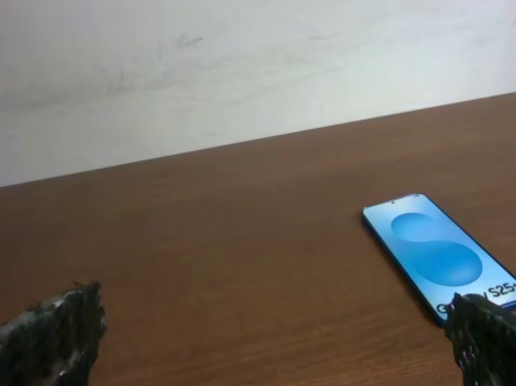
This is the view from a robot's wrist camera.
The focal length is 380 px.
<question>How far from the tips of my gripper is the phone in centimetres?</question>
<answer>about 26.7 cm</answer>
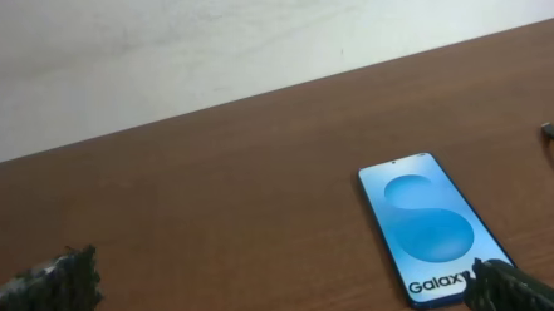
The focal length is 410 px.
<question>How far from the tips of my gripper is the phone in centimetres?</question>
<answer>about 24.4 cm</answer>
